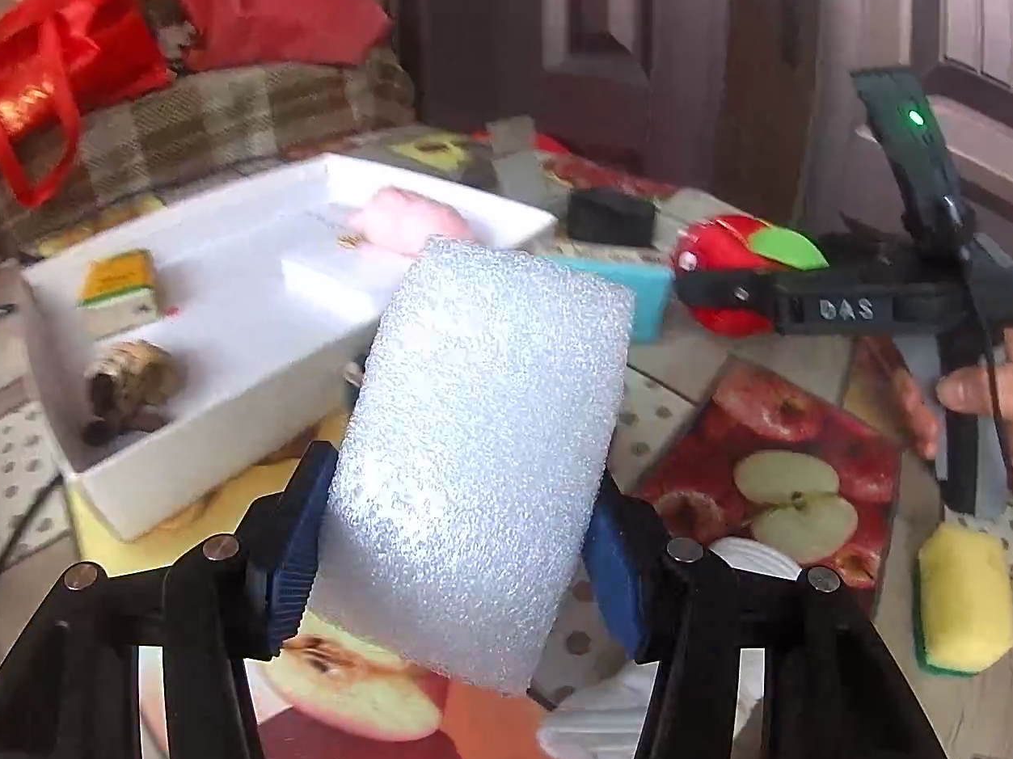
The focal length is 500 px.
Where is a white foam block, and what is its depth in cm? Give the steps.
Pixel: (479, 437)
Edge pixels: (347, 427), (595, 495)
Size in pixels = √((595 - 347)² + (495 - 427)²) = 257 px
True size ≈ 5.5 cm
Distance = focal length × true size / size in pixels = 500 × 5.5 / 257 = 10.7 cm
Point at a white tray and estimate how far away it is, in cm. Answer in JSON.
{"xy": [197, 453], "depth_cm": 16.6}
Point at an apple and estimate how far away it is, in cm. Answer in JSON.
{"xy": [718, 242], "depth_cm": 21.3}
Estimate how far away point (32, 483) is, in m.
0.172
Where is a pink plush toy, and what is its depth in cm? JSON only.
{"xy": [407, 218], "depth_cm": 29.3}
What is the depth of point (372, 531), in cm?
9.8
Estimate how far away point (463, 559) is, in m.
0.095
